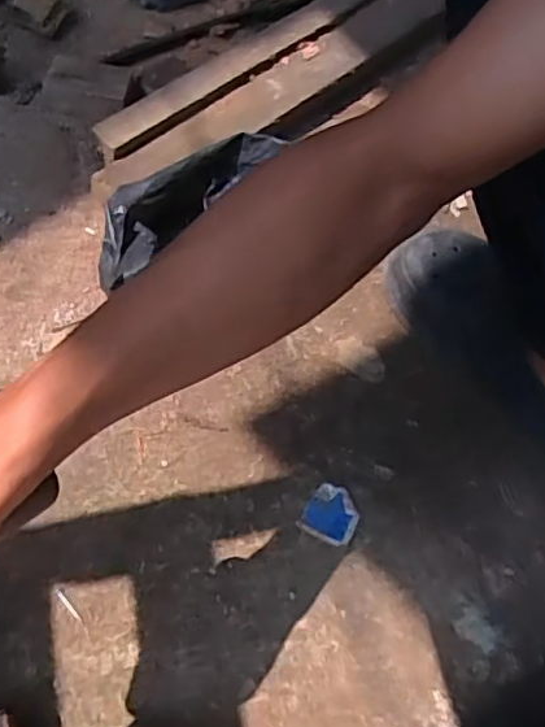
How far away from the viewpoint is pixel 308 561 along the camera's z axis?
0.617 m

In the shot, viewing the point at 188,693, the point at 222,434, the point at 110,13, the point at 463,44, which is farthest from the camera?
the point at 110,13

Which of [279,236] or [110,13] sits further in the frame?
[110,13]

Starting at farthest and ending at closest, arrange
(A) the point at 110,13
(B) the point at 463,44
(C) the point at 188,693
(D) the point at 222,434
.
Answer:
(A) the point at 110,13 > (D) the point at 222,434 > (C) the point at 188,693 > (B) the point at 463,44

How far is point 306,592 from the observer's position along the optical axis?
23.88 inches

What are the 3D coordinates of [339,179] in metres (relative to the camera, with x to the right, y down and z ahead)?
(0.031, -0.087, 0.348)

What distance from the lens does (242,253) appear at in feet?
1.115

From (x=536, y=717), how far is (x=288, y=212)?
0.424m

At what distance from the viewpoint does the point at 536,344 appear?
2.381ft

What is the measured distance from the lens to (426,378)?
71.6 centimetres

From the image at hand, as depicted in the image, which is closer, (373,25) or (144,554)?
(144,554)

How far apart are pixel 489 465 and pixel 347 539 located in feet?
0.520

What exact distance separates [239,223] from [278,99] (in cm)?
53.7

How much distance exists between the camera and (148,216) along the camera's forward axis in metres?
0.677

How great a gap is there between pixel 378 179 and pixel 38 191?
500 millimetres

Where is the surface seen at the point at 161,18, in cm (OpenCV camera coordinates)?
(-14.4, -44.8, 91.9)

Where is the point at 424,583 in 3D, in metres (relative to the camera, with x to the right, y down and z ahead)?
(0.120, 0.174, 0.627)

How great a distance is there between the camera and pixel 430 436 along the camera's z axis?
697mm

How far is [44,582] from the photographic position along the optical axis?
57.5 cm

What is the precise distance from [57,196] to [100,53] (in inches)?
9.31

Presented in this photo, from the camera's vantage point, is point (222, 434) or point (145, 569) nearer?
point (145, 569)

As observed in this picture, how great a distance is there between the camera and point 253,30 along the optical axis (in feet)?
2.934

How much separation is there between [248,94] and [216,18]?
0.182 meters
